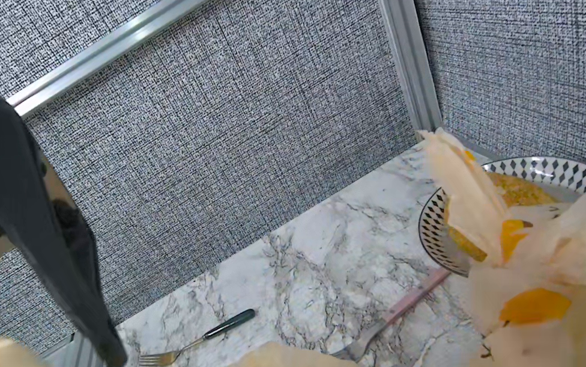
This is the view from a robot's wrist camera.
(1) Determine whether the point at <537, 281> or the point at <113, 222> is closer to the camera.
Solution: The point at <537, 281>
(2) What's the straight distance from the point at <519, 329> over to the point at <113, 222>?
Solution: 69.5 cm
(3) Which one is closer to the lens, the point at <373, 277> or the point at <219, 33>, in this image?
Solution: The point at <373, 277>
